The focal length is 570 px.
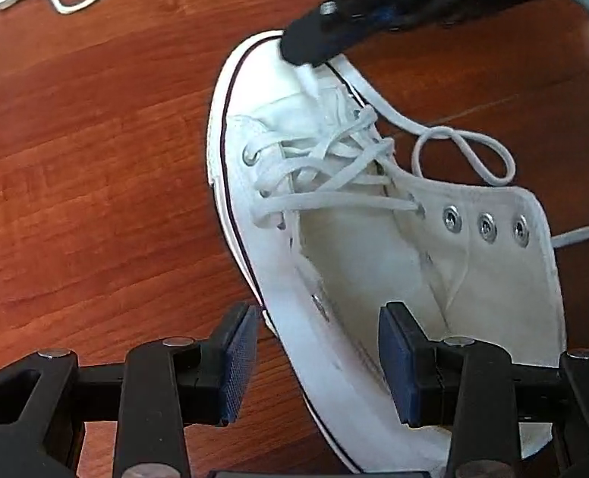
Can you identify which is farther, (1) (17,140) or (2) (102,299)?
(1) (17,140)

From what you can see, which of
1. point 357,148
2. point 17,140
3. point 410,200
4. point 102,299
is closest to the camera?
point 410,200

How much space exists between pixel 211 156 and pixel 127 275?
76 mm

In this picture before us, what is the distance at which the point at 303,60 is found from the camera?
0.244 meters

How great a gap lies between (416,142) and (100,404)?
268mm

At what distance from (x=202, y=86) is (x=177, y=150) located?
4.7 centimetres

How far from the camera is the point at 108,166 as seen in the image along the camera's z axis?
311 mm

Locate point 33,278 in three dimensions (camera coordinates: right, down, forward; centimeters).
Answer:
(-14.1, 2.4, 28.6)

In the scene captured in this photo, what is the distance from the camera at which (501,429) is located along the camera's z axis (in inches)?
2.91

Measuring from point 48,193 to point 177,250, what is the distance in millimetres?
85

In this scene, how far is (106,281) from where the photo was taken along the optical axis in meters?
0.288

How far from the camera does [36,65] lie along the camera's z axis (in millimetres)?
334

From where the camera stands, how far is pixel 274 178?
0.785ft

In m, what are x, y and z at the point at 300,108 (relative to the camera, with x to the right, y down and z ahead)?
(0.003, -0.063, 0.269)

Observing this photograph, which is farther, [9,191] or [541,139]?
[541,139]

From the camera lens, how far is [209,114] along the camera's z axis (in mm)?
327

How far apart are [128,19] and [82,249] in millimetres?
163

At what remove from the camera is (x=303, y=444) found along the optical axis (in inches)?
10.42

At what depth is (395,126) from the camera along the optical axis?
328mm

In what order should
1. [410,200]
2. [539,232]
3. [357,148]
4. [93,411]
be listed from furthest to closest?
[357,148] > [410,200] > [539,232] > [93,411]

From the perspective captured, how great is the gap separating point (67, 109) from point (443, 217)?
0.237m

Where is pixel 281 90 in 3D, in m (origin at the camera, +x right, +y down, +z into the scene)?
(-0.006, -0.073, 0.274)

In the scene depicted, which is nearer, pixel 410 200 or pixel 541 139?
pixel 410 200
